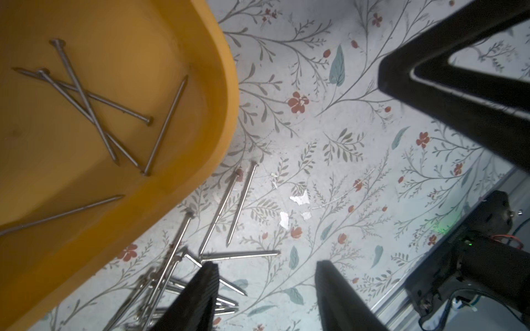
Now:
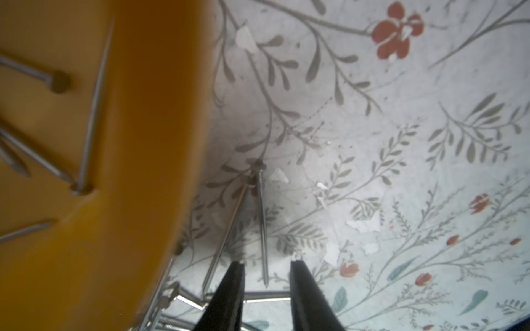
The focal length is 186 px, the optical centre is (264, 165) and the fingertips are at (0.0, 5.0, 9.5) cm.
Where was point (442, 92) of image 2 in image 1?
[323, 127]
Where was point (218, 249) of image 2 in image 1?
[214, 219]
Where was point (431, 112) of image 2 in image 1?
[321, 136]
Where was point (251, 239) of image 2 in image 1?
[235, 210]
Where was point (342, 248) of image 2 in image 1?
[290, 215]
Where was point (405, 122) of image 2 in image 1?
[309, 141]
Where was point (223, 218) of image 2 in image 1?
[219, 196]
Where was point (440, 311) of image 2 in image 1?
[359, 265]
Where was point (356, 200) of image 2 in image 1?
[293, 183]
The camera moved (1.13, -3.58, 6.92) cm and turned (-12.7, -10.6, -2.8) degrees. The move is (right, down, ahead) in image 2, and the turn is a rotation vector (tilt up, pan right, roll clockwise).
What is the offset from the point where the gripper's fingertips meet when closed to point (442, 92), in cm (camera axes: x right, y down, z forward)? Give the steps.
Same point in image 1: (323, 127)
Lens distortion: small
Without the rotation = (323, 127) rotated by (12.7, 10.6, 2.8) degrees = (374, 80)
Parallax in x = 374 - 442 = -68 px
Pixels from centre = 374 - 264 = 110 px
Depth = (focal length · move right - pixels from centre · move ahead) / parallax = (186 · 1.13 - 110 · 6.92) / (-68) = (210.18 - 761.2) / (-68) = -551.02 / (-68) = 8.1 cm
Right of the camera ≈ 7.8 cm
Down from the camera ≈ -3.0 cm
Offset = (right, down, depth) - fingertips = (7.8, -3.0, 8.1) - (0.0, 5.0, 9.5) = (7.8, -8.0, -1.4) cm
Between the fingers? no
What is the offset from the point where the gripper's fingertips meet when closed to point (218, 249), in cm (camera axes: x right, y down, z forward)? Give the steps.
Same point in image 1: (214, 219)
Lens distortion: small
Without the rotation = (214, 219) rotated by (12.7, 10.6, 2.8) degrees = (249, 174)
Parallax in y = 174 - 249 = -75 px
Pixels from centre = 174 - 165 = 9 px
Depth = (focal length · move down - pixels from centre · move ahead) / parallax = (186 · (-3.58) - 9 · 6.92) / (-75) = (-665.88 - 62.28) / (-75) = -728.16 / (-75) = 9.7 cm
Right of the camera ≈ -2.4 cm
Down from the camera ≈ 4.1 cm
Offset = (right, down, depth) - fingertips = (-2.4, 4.1, 9.7) - (0.0, 5.0, 9.5) = (-2.4, -0.9, 0.2) cm
Between the fingers? maybe
